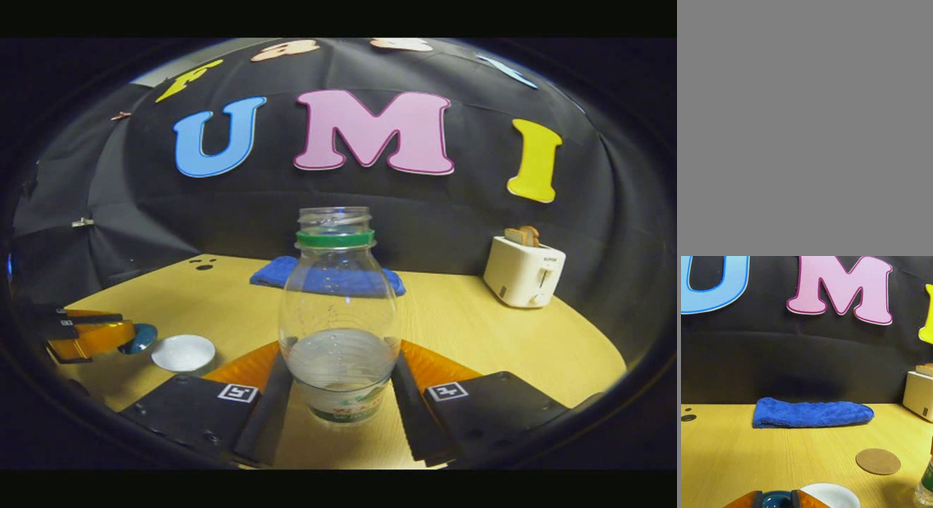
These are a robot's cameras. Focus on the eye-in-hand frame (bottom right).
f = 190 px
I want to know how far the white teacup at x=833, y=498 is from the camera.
18.3 centimetres.
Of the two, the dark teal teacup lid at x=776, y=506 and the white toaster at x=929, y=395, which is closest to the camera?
The dark teal teacup lid.
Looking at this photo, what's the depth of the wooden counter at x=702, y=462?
29.2 centimetres.
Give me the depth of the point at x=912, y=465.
30.9 centimetres.
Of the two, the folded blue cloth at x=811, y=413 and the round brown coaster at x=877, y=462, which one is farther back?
The folded blue cloth.
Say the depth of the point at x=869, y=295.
54.9 centimetres.
